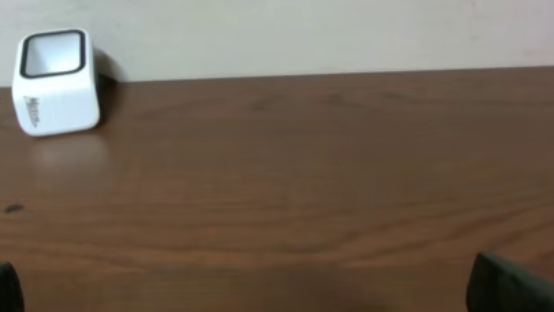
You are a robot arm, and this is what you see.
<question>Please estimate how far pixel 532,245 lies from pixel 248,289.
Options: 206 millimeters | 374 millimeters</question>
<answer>206 millimeters</answer>
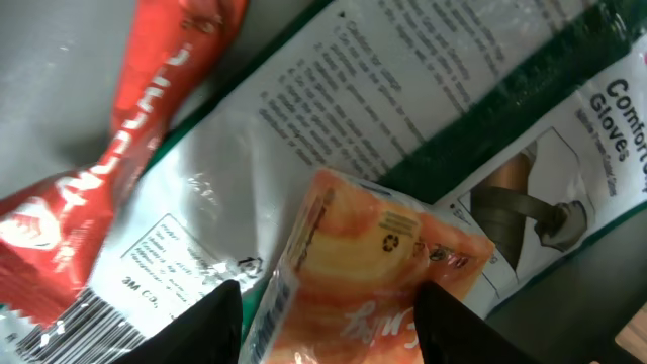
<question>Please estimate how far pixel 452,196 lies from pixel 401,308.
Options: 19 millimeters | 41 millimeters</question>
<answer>41 millimeters</answer>
